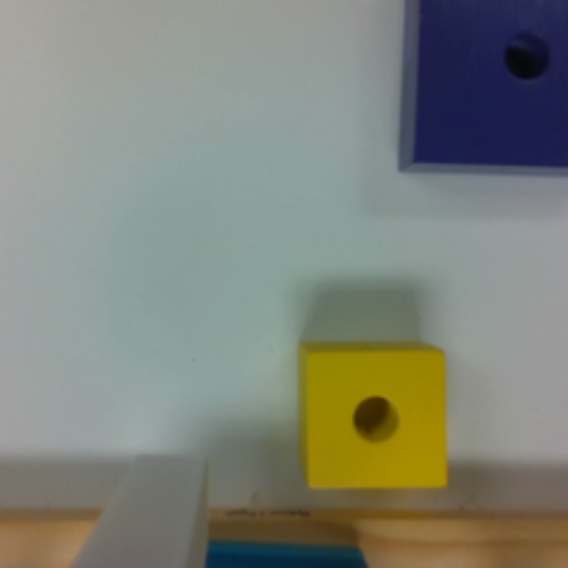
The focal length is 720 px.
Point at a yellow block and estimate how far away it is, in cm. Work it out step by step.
Position in the image: (375, 396)
Opposite edges: (301, 414), (443, 414)
Apparent span = 443 − 301 = 142 px
Physical span ≈ 5.1 cm
Depth = focal length × physical span ÷ apparent span = 720 × 5.1 ÷ 142 = 25.9 cm
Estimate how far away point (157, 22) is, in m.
0.287
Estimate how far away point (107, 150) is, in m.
0.287
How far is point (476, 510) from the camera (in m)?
0.294
